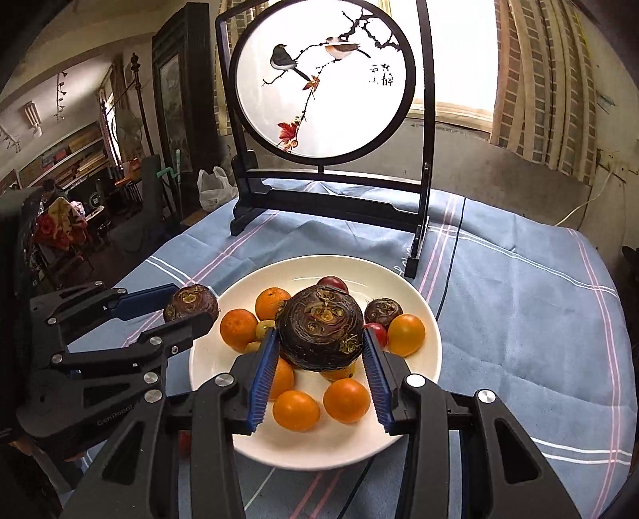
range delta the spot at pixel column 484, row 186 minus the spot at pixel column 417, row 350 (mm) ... 568
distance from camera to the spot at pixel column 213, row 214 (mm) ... 528
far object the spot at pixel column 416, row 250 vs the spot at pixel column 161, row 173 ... spot at pixel column 161, row 173
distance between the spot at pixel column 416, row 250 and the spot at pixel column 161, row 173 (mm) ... 1733
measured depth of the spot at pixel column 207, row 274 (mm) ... 368
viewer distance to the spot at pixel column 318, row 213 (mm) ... 424
